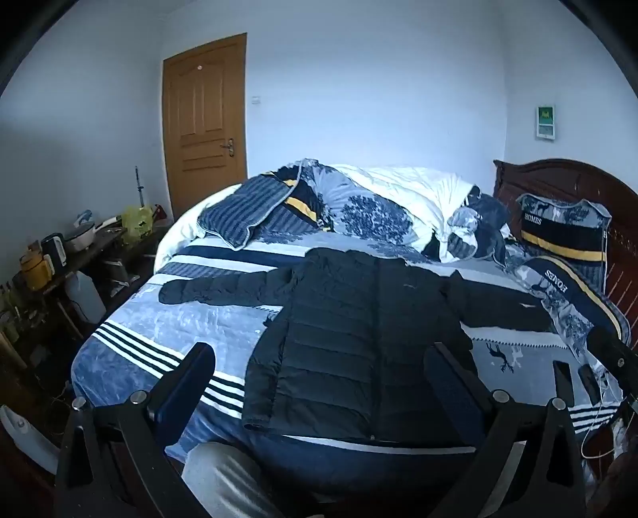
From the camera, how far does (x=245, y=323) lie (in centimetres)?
62.9

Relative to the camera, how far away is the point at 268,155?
6.681 ft

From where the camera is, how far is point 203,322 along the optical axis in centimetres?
62.3

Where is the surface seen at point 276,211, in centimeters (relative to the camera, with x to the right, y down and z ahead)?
(-19.9, -29.6, 111.8)

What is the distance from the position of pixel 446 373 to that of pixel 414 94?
229.4 cm

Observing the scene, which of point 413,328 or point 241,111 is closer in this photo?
point 413,328

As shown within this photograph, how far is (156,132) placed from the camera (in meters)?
1.865

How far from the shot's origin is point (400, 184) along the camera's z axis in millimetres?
1105

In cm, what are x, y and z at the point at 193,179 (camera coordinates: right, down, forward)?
(-132.2, -101.2, 221.9)

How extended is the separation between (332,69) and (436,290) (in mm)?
2008

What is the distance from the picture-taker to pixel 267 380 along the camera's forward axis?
44.4 centimetres

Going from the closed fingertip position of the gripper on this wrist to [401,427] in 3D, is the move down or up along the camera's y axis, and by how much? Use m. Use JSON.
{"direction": "down", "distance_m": 0.233}

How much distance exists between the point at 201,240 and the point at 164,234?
888mm

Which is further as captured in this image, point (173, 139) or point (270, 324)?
point (173, 139)

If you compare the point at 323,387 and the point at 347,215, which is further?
the point at 347,215

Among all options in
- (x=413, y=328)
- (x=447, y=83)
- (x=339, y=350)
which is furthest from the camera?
(x=447, y=83)

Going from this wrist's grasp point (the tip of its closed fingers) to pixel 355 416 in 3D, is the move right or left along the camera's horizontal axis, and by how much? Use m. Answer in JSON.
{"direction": "right", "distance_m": 0.064}

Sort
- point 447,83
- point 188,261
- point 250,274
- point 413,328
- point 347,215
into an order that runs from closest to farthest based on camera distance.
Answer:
point 413,328
point 250,274
point 188,261
point 347,215
point 447,83

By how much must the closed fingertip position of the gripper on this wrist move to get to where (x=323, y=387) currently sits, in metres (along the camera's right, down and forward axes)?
(0.010, 0.173, 0.289)

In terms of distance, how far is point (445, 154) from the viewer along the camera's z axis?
1.786 metres

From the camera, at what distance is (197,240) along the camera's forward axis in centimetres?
114.9

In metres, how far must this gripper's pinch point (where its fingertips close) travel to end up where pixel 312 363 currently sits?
0.364

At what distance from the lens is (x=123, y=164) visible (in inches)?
60.72

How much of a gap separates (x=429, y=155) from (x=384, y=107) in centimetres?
57.3

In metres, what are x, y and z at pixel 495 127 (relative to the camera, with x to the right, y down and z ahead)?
(1.638, -1.362, 1.517)

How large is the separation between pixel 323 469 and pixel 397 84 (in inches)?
94.25

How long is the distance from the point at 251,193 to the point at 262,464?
3.591ft
